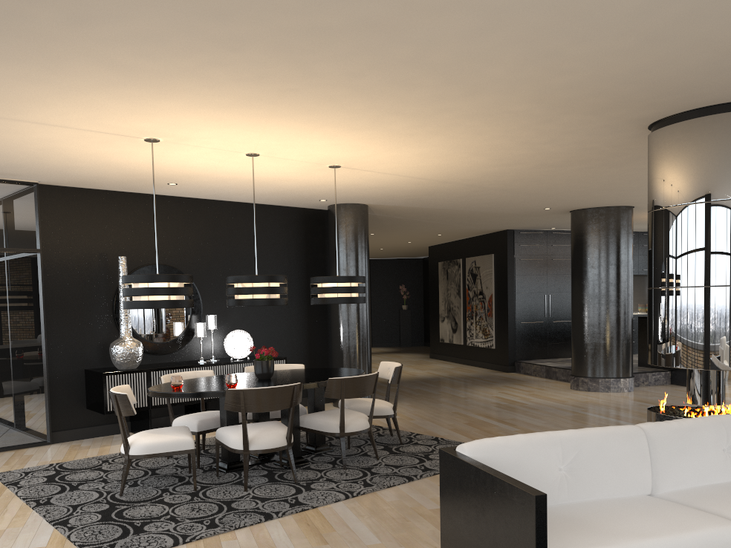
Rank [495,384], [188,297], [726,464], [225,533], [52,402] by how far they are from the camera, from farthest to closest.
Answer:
[495,384]
[188,297]
[52,402]
[225,533]
[726,464]

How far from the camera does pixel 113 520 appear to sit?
4.22m

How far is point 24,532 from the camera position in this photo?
409cm

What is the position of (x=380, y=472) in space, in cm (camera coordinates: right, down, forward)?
(13, 164, 529)

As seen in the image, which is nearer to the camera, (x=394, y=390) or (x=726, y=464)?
(x=726, y=464)

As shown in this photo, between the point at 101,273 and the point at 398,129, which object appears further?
the point at 101,273

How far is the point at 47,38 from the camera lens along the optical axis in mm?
3293

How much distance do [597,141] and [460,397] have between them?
480cm

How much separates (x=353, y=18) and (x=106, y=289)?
5.21m

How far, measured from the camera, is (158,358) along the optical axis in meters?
7.66

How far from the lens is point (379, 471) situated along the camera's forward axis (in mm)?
5328

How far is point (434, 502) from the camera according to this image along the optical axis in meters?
4.51

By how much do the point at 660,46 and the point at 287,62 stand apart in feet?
6.46

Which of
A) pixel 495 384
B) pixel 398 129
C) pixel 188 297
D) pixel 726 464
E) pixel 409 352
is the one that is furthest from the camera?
pixel 409 352

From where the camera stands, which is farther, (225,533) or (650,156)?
(650,156)

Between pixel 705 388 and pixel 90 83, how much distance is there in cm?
462

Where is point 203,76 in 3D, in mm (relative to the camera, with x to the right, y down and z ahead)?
(-921, -1116, 3876)

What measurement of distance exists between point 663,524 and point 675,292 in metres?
2.65

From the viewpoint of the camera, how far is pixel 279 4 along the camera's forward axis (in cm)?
299

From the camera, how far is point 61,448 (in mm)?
6612

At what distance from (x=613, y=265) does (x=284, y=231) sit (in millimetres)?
4803

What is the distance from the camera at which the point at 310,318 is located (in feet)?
29.8

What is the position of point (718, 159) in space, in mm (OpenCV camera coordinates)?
(2440, -786, 4626)
